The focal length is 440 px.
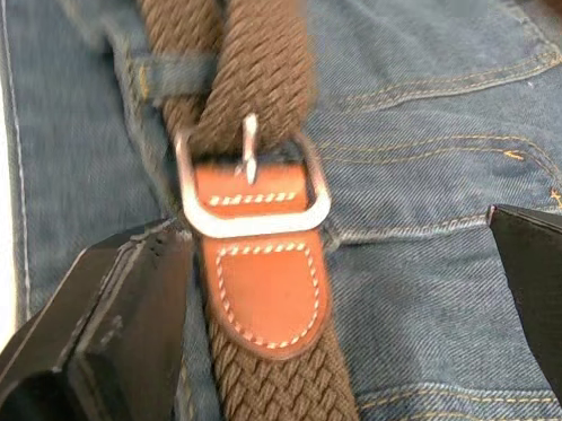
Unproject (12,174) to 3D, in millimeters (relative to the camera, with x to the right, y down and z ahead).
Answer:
(-70, -9, 120)

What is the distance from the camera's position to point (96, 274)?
0.068 metres

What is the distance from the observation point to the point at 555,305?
74 mm

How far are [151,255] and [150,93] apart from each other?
61 millimetres

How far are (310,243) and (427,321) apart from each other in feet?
0.134

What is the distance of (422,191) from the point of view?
149mm

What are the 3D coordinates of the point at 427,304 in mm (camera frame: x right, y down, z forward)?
(42, 27, 126)

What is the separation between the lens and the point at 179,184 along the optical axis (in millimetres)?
120

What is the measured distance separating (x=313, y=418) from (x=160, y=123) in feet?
0.280

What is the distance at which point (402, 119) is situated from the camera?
168mm

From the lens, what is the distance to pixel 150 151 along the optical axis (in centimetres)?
12.5

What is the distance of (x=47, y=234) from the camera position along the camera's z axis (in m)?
0.114

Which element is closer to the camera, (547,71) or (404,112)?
(404,112)

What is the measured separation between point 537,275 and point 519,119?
0.140 meters

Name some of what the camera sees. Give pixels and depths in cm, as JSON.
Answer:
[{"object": "buckle", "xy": [249, 186], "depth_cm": 11.5}]

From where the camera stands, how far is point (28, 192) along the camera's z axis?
0.118m

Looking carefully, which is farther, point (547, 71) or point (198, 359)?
point (547, 71)

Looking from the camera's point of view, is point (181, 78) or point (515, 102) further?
point (515, 102)
